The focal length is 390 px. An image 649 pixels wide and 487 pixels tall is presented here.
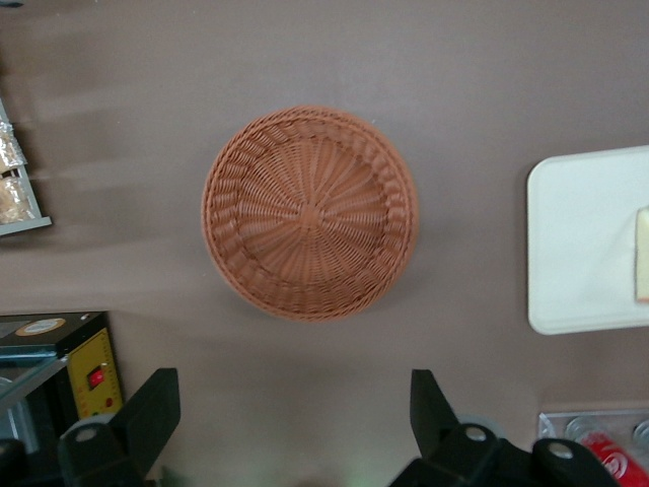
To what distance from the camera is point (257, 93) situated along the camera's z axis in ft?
1.800

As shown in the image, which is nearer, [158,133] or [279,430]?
[158,133]

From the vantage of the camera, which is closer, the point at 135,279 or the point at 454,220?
the point at 454,220

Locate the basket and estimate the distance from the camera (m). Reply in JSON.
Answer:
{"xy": [309, 214], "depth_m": 0.570}

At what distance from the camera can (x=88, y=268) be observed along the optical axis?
62.1 centimetres

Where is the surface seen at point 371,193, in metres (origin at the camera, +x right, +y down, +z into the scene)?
(0.063, -0.079, 0.559)

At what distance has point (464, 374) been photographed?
24.90 inches

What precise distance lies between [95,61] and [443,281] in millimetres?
594

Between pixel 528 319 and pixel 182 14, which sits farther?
pixel 528 319

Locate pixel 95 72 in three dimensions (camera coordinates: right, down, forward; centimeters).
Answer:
(-32.8, -24.9, 55.3)

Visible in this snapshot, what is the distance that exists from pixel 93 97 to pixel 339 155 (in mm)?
363

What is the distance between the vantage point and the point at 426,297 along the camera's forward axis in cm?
60.6

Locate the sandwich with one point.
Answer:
(643,254)

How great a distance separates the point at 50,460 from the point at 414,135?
53.6 centimetres

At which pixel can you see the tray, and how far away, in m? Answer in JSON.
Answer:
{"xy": [579, 244], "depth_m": 0.574}

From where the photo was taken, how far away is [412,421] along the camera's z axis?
0.145 metres

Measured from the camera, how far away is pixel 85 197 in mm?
595

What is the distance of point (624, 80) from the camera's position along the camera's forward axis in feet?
1.719

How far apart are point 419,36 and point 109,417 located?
0.728m

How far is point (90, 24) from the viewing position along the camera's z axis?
1.769ft
